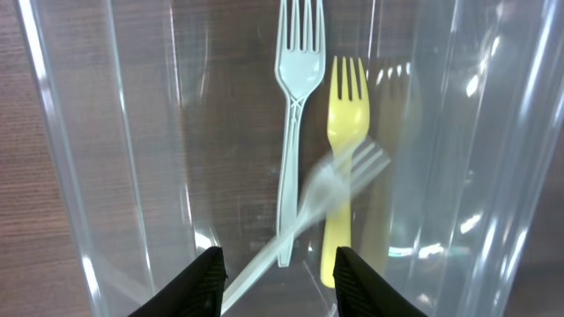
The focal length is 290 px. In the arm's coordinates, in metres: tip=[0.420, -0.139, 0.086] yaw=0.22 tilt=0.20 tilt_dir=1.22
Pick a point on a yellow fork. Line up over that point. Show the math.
Yellow fork: pixel (346, 132)
Spot straight below the gripper: (265, 170)
Gap right in the picture ≈ 0.048 m
Gap up in the picture ≈ 0.027 m
Picture right, in the arm's axes = (cos(yaw), sin(yaw)) = (cos(0.22), sin(0.22)) = (0.976, 0.218)
Picture up, in the arm's axes = (-sin(yaw), cos(yaw)) = (-0.218, 0.976)
Move = gap right × picture right + gap up × picture up = 0.048 × (0.976, 0.218) + 0.027 × (-0.218, 0.976) = (0.041, 0.037) m
Goal = tip + move = (0.420, -0.139) + (0.041, 0.037) = (0.461, -0.102) m
Length of the move = √(0.041² + 0.037²) = 0.055 m
Already lined up (within 0.02 m)? 0.055 ≥ 0.02, so no
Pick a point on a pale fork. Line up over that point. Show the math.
Pale fork: pixel (295, 105)
Spot straight below the gripper: (265, 170)
Gap right in the picture ≈ 0.018 m
Gap up in the picture ≈ 0.042 m
Picture right, in the arm's axes = (cos(yaw), sin(yaw)) = (cos(0.22), sin(0.22)) = (0.976, 0.218)
Picture up, in the arm's axes = (-sin(yaw), cos(yaw)) = (-0.218, 0.976)
Move = gap right × picture right + gap up × picture up = 0.018 × (0.976, 0.218) + 0.042 × (-0.218, 0.976) = (0.008, 0.045) m
Goal = tip + move = (0.420, -0.139) + (0.008, 0.045) = (0.428, -0.094) m
Length of the move = √(0.008² + 0.045²) = 0.046 m
Already lined up (within 0.02 m)? 0.046 ≥ 0.02, so no
